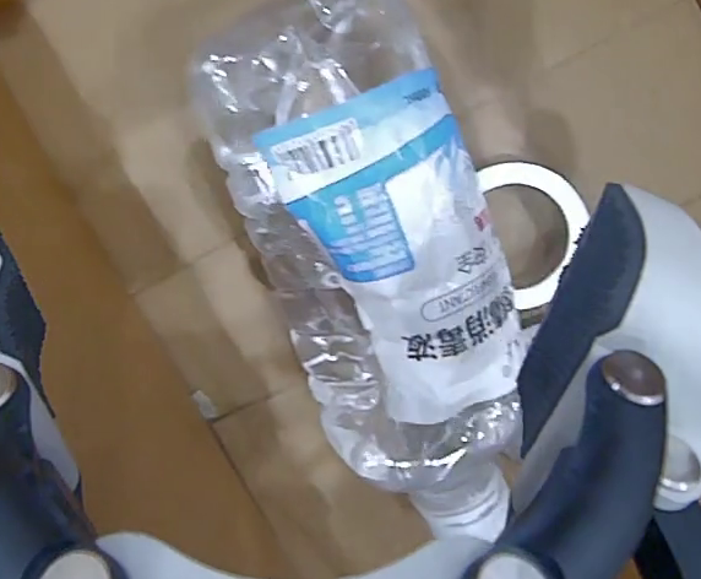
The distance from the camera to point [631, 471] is 73 mm.
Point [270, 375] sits 236 mm from the camera.
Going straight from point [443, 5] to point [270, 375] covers 149 mm.
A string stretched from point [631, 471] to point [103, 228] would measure 196 mm.
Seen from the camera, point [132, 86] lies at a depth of 204 mm.
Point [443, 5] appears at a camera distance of 190 mm.
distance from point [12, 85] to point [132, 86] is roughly 47 mm
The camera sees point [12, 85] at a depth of 205 mm.
